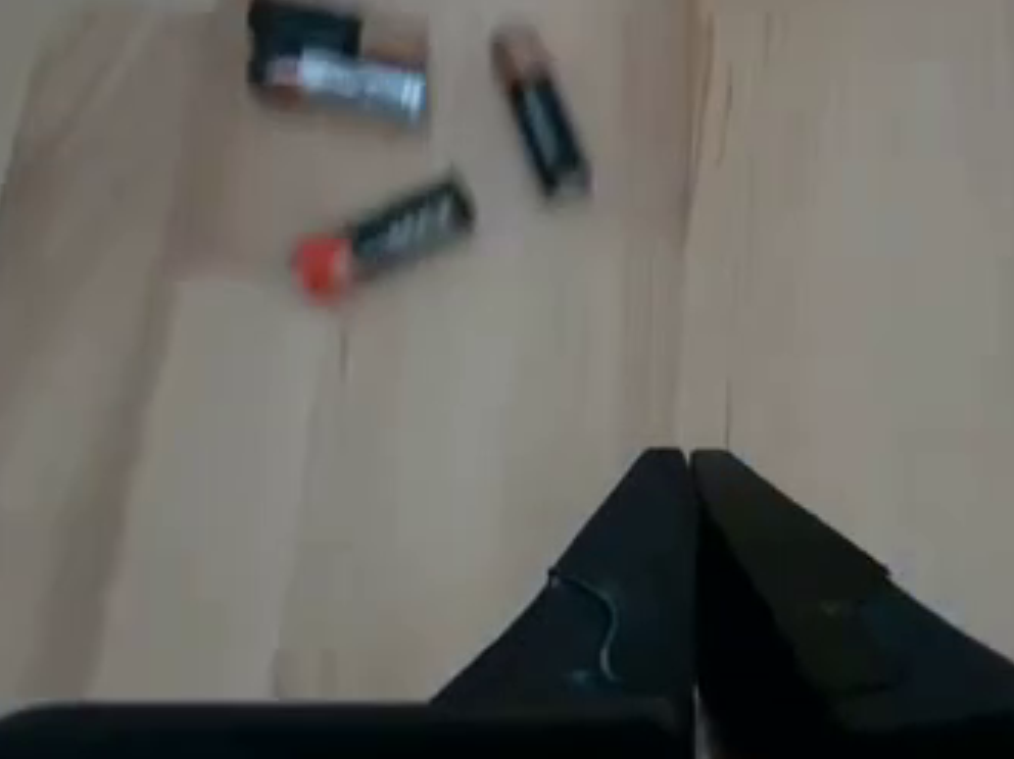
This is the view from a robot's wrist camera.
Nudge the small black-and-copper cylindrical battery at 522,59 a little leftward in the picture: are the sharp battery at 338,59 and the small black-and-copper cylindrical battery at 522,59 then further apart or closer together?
closer together
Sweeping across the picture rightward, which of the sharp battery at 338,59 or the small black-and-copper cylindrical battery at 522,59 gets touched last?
the small black-and-copper cylindrical battery
